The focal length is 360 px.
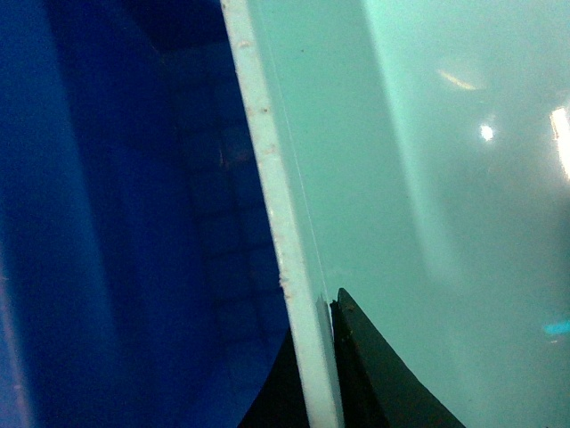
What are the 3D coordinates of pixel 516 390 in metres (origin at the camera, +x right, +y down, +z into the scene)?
(0.094, 0.070, 0.152)

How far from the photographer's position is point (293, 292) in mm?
69

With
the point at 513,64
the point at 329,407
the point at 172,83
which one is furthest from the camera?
the point at 172,83

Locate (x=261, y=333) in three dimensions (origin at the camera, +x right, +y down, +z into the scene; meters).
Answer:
(-0.020, 0.068, 0.223)

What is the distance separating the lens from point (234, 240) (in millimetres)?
222

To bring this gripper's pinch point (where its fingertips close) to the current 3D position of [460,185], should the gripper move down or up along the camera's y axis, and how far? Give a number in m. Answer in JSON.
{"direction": "up", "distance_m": 0.038}

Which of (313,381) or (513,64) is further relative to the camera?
(513,64)

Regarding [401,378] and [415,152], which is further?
[415,152]

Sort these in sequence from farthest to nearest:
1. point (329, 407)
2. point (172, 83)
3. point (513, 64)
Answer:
1. point (172, 83)
2. point (513, 64)
3. point (329, 407)

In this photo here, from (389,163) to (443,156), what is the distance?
0.023 m

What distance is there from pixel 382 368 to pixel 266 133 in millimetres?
49

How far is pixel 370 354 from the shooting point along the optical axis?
0.239ft

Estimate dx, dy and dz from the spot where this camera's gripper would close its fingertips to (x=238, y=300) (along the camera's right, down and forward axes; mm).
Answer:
(-43, 25, 124)

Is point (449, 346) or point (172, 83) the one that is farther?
point (172, 83)

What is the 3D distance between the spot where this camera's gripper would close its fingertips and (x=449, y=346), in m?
0.081

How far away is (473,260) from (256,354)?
0.455 feet

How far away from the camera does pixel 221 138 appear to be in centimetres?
22.0

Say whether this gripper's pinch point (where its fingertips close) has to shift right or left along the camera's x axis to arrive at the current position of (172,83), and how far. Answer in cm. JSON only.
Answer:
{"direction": "left", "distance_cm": 8.3}

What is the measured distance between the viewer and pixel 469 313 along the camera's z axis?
152 mm

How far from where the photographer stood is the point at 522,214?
0.153 metres

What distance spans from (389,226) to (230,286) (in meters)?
0.114

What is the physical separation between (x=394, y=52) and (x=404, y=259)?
0.283 ft

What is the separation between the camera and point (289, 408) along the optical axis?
0.202 feet

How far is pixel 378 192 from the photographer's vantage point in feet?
0.494

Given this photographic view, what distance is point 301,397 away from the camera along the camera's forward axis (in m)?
0.063

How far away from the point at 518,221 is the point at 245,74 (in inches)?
5.55

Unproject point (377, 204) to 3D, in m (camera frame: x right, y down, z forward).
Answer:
(0.035, -0.008, 0.151)
